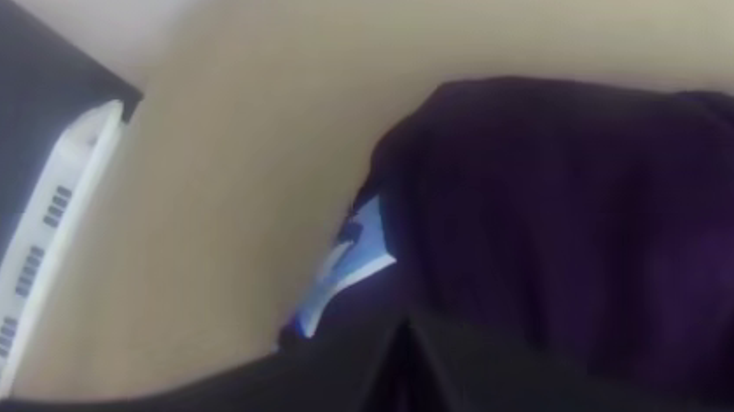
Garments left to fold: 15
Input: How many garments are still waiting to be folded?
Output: 15 garments
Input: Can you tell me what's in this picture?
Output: A blurry close view shows dark purple fabric on a beige surface, with a small light blue and white piece at its edge and a white slotted strip at the left.
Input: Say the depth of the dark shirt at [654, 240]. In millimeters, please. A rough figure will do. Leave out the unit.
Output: 152
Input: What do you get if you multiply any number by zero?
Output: Multiplying any number by zero gives zero.
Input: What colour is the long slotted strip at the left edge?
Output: The strip is white.
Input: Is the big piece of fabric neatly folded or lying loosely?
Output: It is lying loosely, with soft creases in it.
